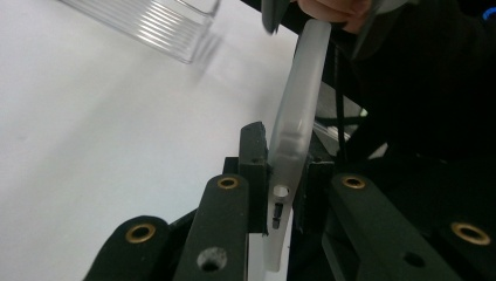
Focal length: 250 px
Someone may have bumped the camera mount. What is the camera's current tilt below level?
48 deg

